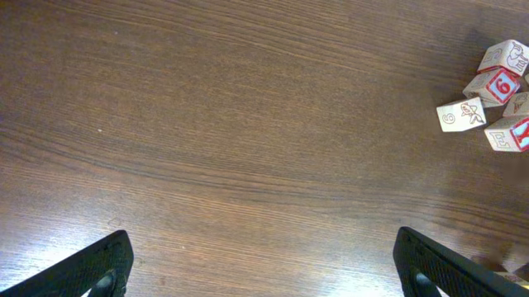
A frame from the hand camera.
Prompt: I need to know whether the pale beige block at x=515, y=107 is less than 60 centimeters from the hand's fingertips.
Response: yes

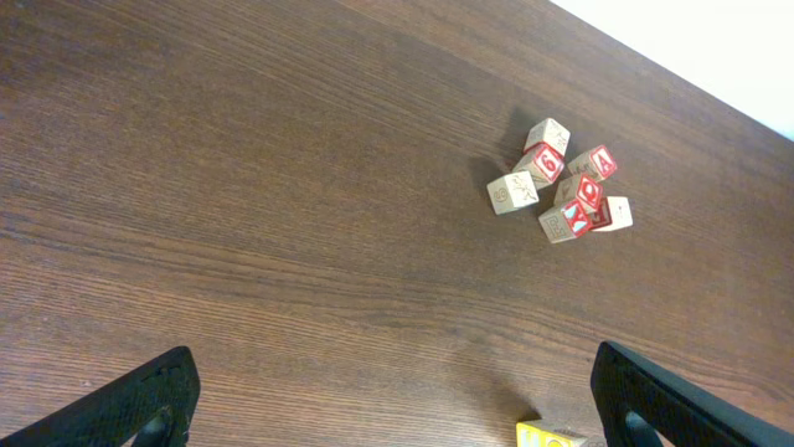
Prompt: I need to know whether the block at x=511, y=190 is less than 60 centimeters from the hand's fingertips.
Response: yes

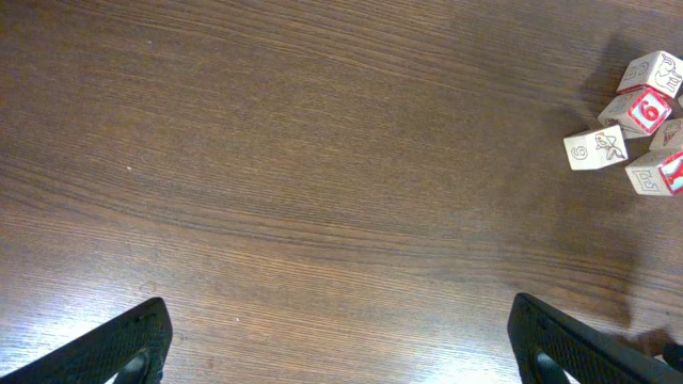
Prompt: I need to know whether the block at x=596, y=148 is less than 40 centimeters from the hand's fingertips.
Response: yes

